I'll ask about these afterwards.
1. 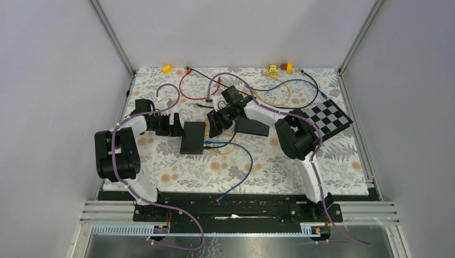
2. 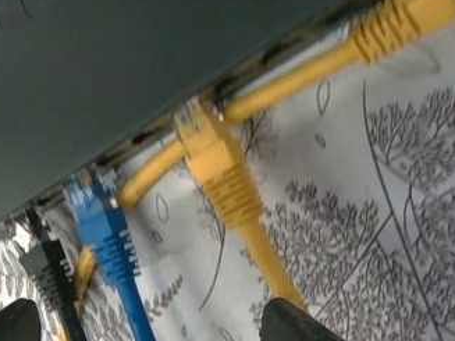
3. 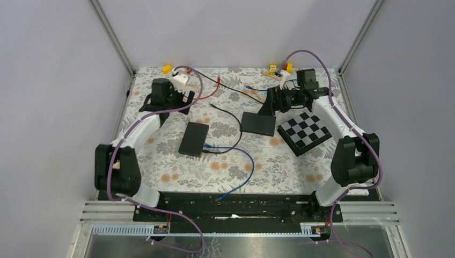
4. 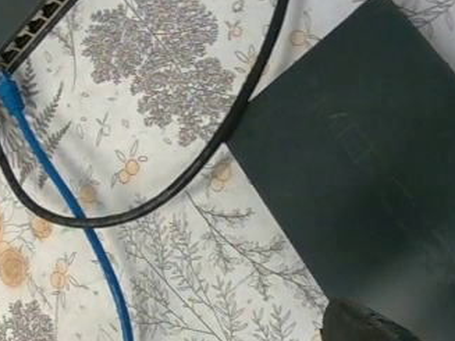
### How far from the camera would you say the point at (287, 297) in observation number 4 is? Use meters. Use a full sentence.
The distance between the lens and the point at (287, 297) in observation number 4 is 0.315 m.

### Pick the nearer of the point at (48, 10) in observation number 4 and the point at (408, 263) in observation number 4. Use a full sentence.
Out of the point at (48, 10) in observation number 4 and the point at (408, 263) in observation number 4, closest to the camera is the point at (408, 263) in observation number 4.

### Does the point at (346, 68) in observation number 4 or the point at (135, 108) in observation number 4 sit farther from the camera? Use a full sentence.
When the point at (346, 68) in observation number 4 and the point at (135, 108) in observation number 4 are compared by camera distance, the farther is the point at (135, 108) in observation number 4.

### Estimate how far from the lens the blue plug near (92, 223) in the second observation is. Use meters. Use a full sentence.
The blue plug near (92, 223) in the second observation has a depth from the camera of 0.178 m.

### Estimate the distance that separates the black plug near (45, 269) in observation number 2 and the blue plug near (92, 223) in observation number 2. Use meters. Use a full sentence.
From the black plug near (45, 269) in observation number 2 to the blue plug near (92, 223) in observation number 2 it is 0.026 m.

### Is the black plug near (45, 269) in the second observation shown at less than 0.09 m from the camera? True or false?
False

